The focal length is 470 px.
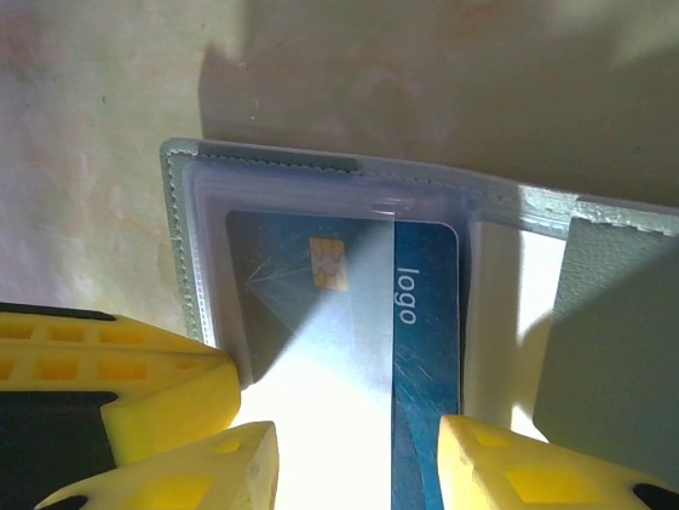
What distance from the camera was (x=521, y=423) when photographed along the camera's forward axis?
9.1 centimetres

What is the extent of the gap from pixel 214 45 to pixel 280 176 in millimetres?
37

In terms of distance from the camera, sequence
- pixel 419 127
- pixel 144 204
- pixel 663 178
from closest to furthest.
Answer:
1. pixel 663 178
2. pixel 419 127
3. pixel 144 204

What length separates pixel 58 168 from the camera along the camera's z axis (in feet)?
0.573

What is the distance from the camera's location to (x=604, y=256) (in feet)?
0.237

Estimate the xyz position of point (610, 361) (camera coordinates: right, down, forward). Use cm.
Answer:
(4.5, 1.8, 7.6)

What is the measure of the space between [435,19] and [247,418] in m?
0.111

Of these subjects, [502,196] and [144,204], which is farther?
[144,204]

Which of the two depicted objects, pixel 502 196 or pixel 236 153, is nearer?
pixel 502 196

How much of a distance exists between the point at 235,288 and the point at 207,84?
52 millimetres

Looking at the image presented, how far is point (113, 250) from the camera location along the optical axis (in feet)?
0.558

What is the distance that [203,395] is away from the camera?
109mm

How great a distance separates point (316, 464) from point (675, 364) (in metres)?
0.093

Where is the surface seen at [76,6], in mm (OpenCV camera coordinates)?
(-77, -73, 138)

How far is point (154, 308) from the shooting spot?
0.166m

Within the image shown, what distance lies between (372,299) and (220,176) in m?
0.048

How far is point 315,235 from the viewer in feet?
0.339

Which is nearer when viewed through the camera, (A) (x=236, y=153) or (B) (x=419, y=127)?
(B) (x=419, y=127)

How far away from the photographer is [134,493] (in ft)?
0.219

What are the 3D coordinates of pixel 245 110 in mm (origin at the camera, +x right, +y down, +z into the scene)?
(-23, -35, 113)

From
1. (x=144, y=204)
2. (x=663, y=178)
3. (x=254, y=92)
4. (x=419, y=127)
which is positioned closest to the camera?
(x=663, y=178)

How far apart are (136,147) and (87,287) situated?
78 mm

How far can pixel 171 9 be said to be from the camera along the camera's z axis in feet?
0.384
